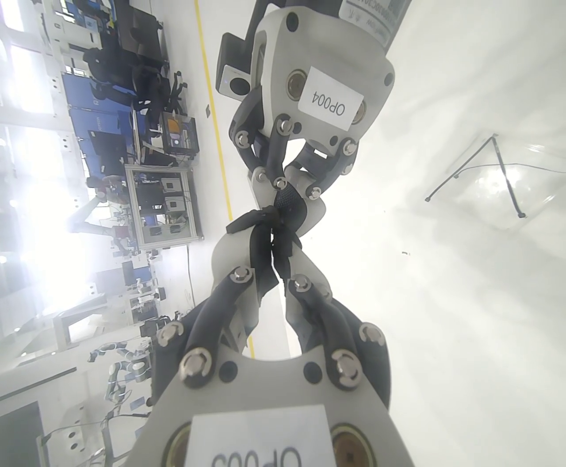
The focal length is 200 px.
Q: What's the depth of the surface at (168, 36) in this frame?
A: 3.19 m
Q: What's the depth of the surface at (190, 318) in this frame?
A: 0.08 m
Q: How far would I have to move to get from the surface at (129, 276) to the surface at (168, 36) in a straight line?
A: 4.72 m
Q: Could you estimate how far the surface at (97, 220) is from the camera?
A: 3.23 m
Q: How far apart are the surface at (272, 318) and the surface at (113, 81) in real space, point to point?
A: 4.06 m
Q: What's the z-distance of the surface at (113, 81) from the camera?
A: 2.97 m
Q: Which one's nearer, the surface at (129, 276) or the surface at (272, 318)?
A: the surface at (272, 318)
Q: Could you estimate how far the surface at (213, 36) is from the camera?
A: 2.07 m
